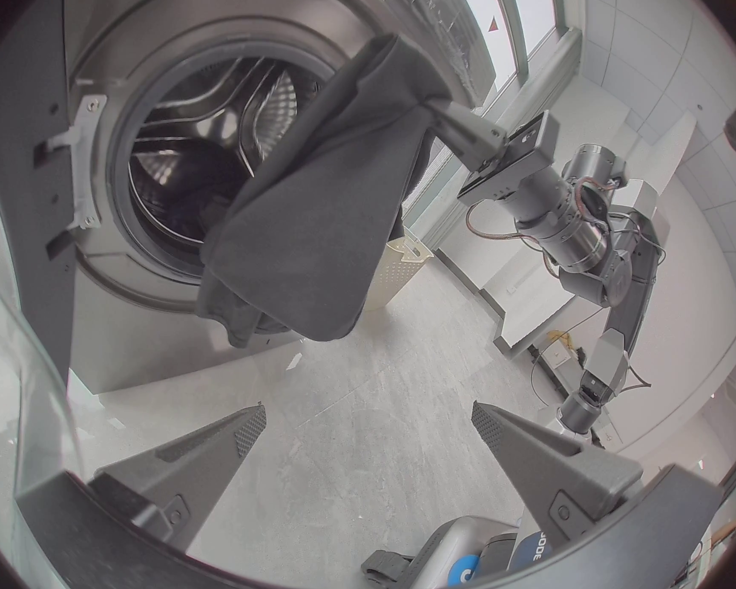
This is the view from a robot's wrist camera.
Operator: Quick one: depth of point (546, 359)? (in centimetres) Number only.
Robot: 189.3
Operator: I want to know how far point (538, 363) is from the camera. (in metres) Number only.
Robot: 1.989
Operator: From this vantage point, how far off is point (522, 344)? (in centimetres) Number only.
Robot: 155.7
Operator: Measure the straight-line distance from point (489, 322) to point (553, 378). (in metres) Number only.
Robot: 1.033
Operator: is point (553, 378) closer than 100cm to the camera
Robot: no
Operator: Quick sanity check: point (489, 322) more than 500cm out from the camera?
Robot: no
